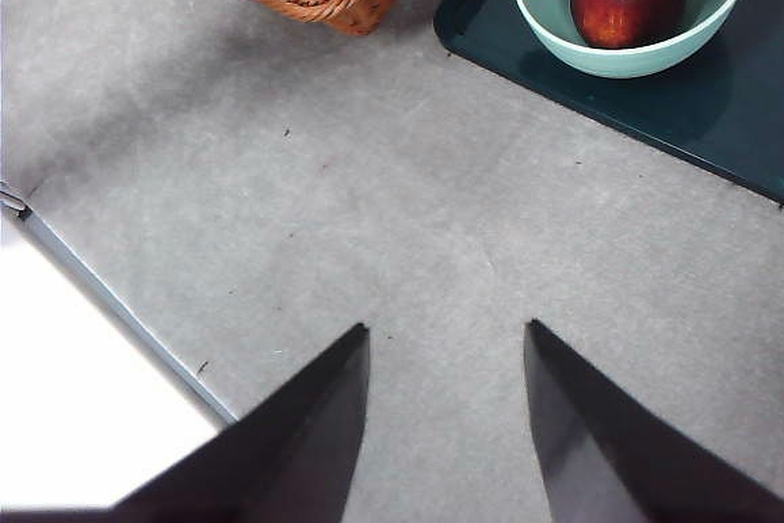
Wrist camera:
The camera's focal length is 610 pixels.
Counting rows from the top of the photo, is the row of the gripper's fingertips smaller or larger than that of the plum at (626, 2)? Larger.
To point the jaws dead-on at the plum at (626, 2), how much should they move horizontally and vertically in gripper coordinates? Right by 93 millimeters, then up by 51 millimeters.
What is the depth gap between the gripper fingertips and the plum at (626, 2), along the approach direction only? Approximately 226 millimeters.
